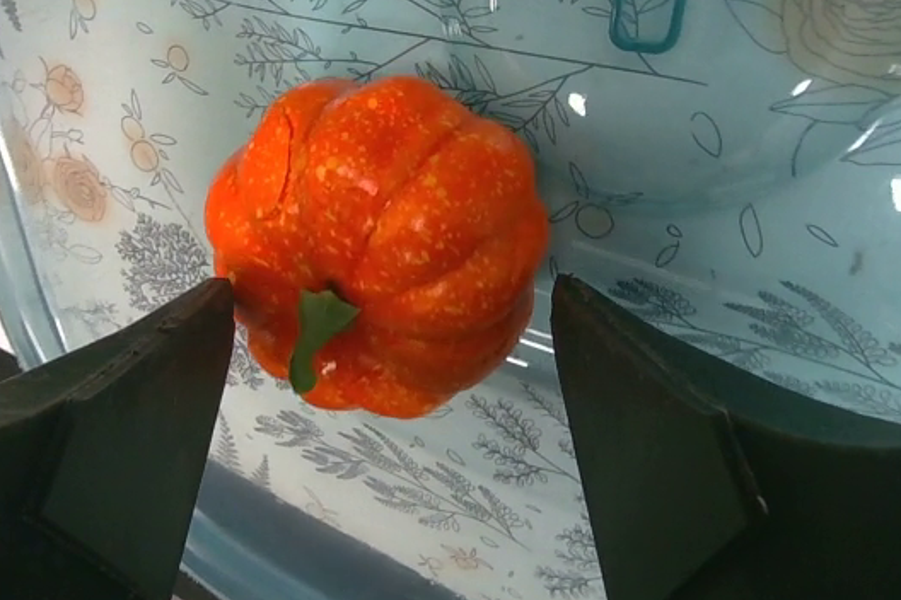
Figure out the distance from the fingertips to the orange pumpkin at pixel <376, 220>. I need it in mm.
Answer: 27 millimeters
